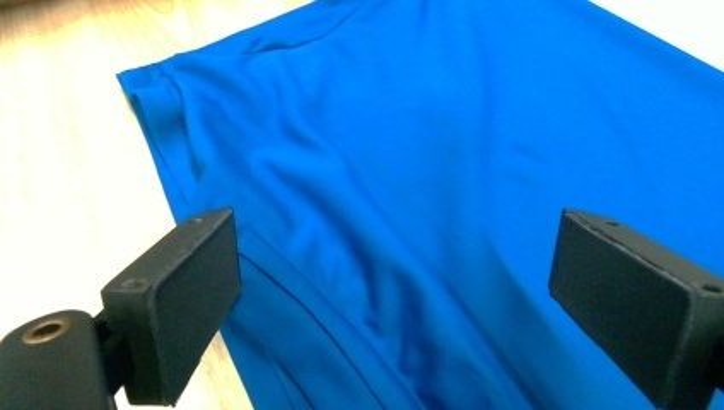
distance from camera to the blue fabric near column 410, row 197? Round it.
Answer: Approximately 13 centimeters
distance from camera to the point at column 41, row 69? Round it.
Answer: Approximately 18 centimeters
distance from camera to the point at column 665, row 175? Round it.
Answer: Approximately 13 centimeters
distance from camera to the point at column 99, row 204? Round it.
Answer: Approximately 14 centimeters
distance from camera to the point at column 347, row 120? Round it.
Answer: Approximately 15 centimeters
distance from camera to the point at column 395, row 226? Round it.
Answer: Approximately 13 centimeters
